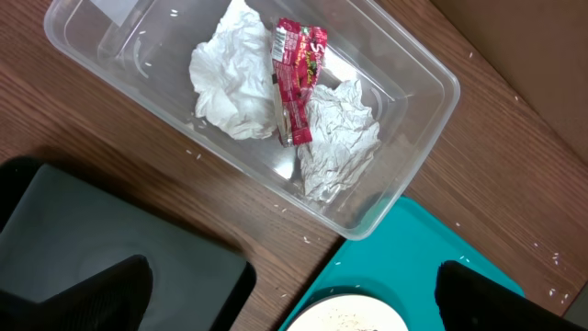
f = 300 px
sideways and up-down end effector shift to the red-and-silver wrapper	0.1 centimetres to the right / 1.5 centimetres up.
forward TCP travel left to the red-and-silver wrapper	26.5 centimetres.
